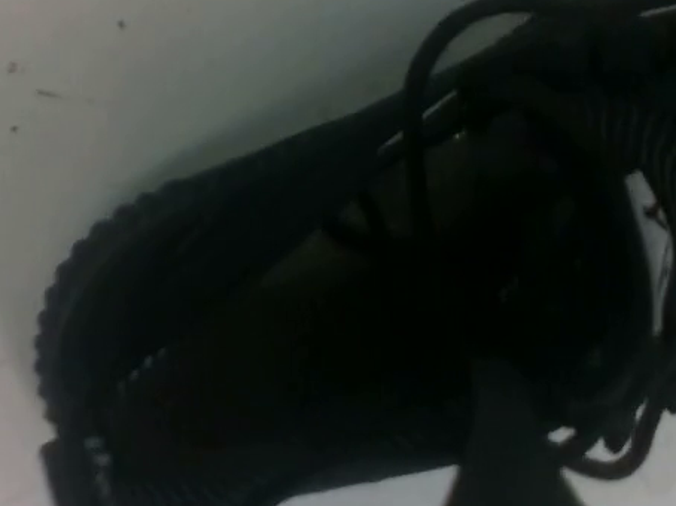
Is it point 572,121 or point 76,161 that's farther from the camera?
=> point 76,161
Quick one: depth of point 26,488 (inches)?
=> 9.8 in
From where this photo was taken, how far away is point 252,412 (inches)?
=> 8.9 in
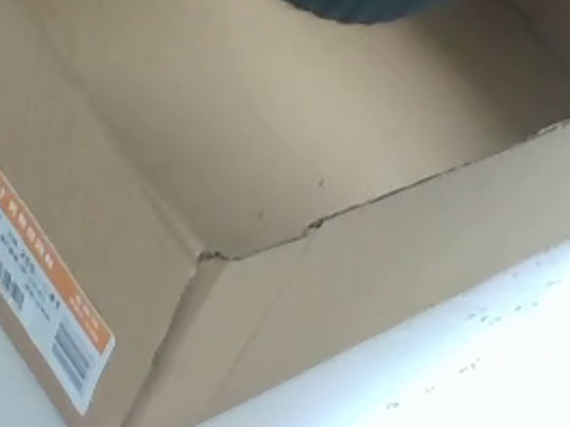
Is it point 174,144 or point 324,230 that's farther from the camera?
=> point 174,144
Quick one: depth of point 98,31 (inches)?
=> 21.9 in
From where this photo was taken, how far away is point 107,410 (inches)?
=> 16.3 in
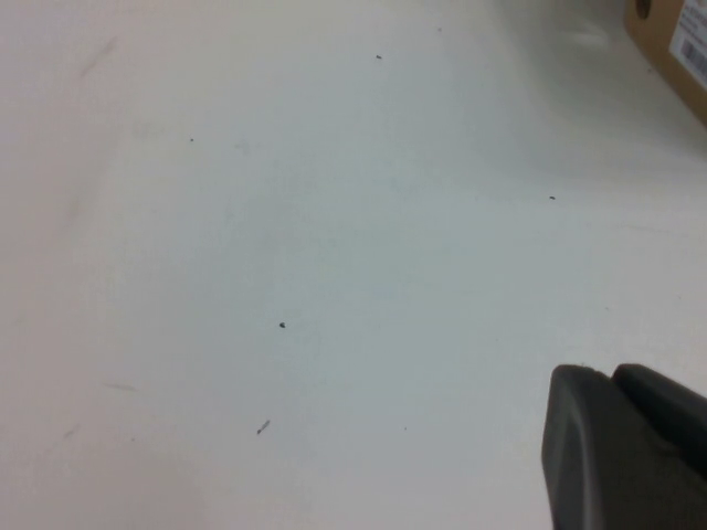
Is it point 292,498 or point 299,350 that's farther from the camera?
=> point 299,350
Quick one: depth of point 462,448 (inches)?
=> 9.8 in
From where this photo was taken, how far away is point 116,290 (inches)?
=> 12.0 in
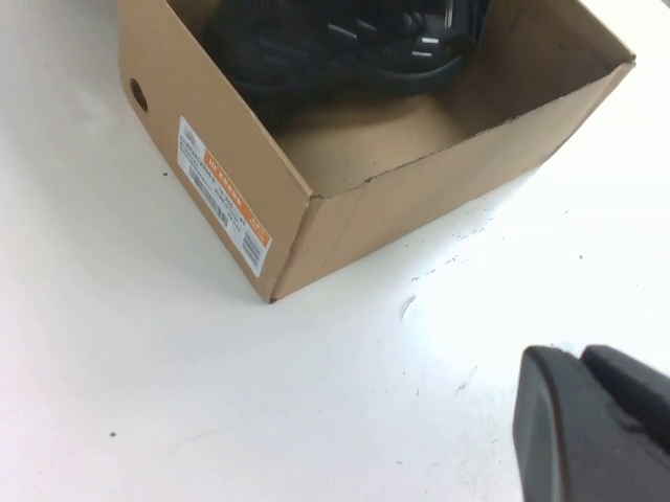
Quick one: depth of point 213,65 (inches)?
=> 14.2 in
From where this photo was taken, how far away is point 514,475 (inches)?
=> 16.5 in
